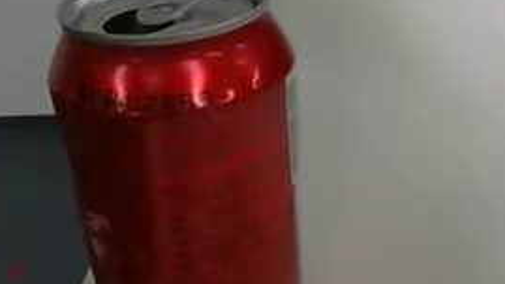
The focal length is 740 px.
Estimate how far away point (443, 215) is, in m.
0.32
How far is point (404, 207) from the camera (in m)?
0.33
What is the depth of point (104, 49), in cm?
18.0
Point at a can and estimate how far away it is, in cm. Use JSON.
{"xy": [181, 125], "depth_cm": 17.9}
